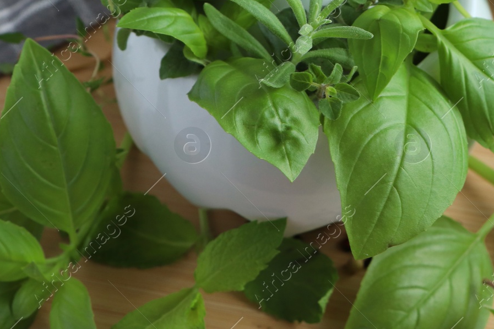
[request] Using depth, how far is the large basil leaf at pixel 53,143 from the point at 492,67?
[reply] 13.5 cm.
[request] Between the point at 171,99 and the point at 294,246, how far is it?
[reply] 7.1 cm.
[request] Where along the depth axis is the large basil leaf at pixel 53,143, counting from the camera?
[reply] 34.3 cm.
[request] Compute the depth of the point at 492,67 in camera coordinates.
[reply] 33.1 cm.
